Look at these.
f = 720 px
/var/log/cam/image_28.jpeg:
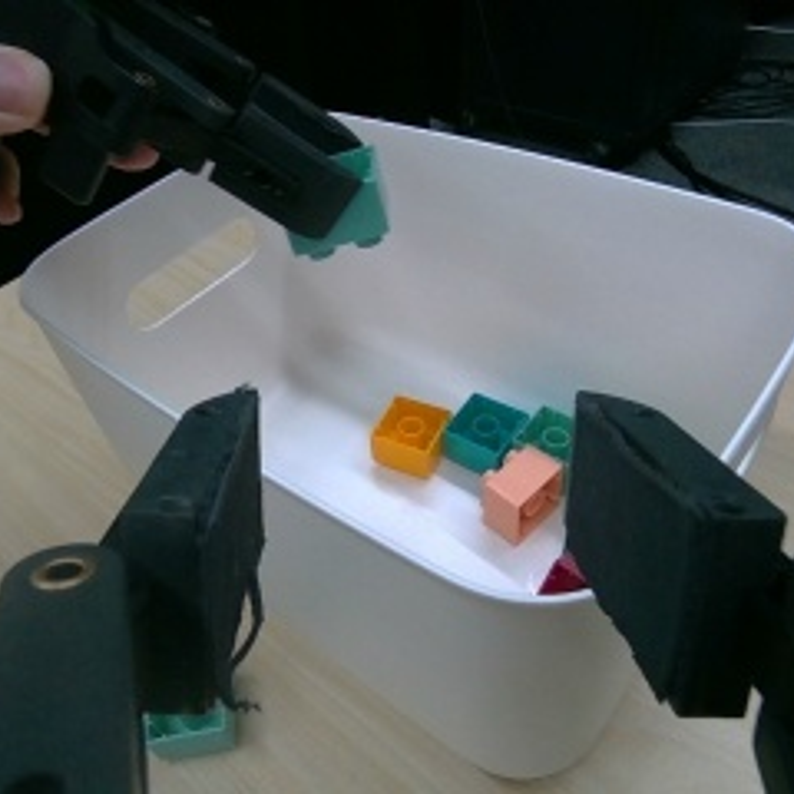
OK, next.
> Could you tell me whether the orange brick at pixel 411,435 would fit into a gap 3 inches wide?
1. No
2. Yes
2. Yes
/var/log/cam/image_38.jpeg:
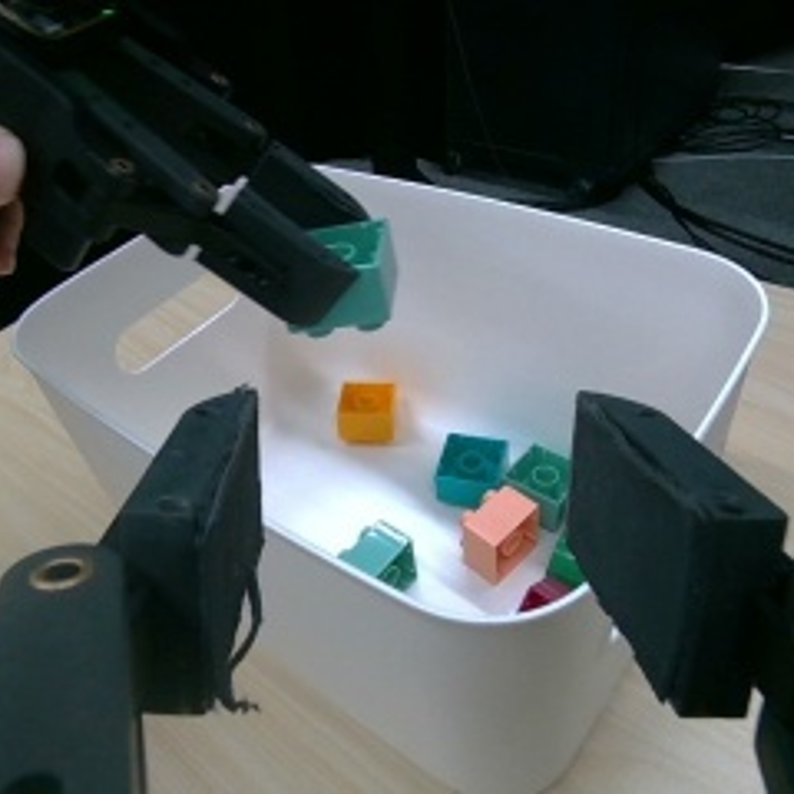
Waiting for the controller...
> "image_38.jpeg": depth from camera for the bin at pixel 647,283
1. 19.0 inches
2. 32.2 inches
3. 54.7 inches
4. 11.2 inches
4. 11.2 inches
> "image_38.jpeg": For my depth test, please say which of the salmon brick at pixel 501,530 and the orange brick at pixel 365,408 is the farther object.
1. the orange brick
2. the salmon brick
1. the orange brick
